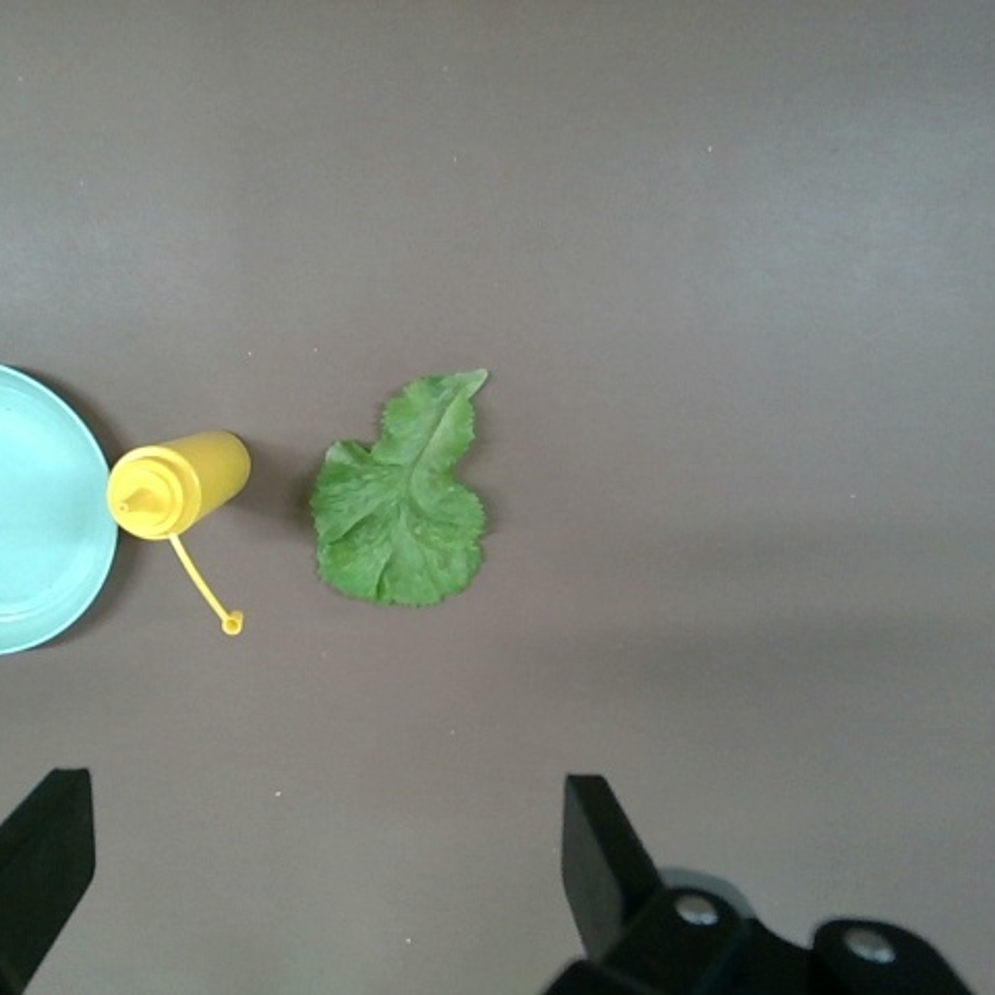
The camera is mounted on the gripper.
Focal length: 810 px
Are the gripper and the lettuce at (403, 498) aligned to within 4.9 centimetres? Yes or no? Yes.
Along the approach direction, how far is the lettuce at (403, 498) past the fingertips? About 37 centimetres.
